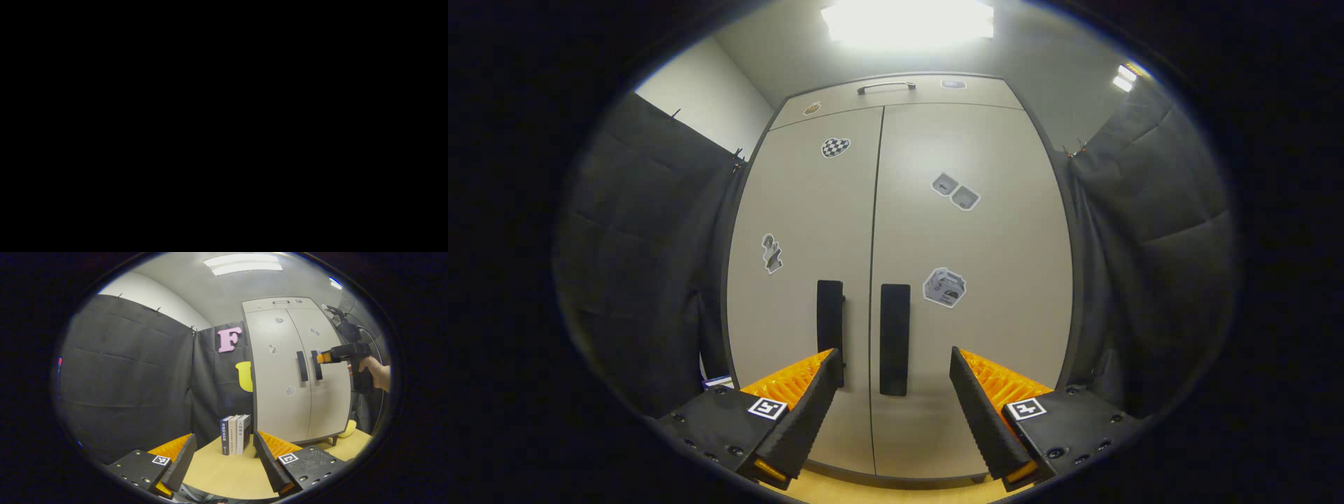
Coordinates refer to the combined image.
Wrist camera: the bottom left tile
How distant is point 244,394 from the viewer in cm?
108.5

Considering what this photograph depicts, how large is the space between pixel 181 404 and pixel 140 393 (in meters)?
0.463

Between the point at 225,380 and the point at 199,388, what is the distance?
0.973 ft

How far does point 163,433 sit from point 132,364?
75.0cm

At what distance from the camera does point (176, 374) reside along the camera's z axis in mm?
1092

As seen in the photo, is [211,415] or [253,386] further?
[211,415]

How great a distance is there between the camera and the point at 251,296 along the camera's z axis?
72.72 inches

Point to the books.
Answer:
[235,434]

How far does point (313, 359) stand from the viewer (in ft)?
1.183

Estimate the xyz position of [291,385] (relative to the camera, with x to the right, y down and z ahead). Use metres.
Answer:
(0.307, 0.031, 0.435)

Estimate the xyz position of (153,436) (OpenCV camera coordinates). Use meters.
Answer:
(-0.613, 0.570, 0.727)

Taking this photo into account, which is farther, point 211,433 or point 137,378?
point 211,433

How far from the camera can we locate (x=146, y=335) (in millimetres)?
790

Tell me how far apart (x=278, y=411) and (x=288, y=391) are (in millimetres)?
110

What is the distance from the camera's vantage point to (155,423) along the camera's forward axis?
78.1 cm

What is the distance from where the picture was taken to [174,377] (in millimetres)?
1071

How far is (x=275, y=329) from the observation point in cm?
49.1
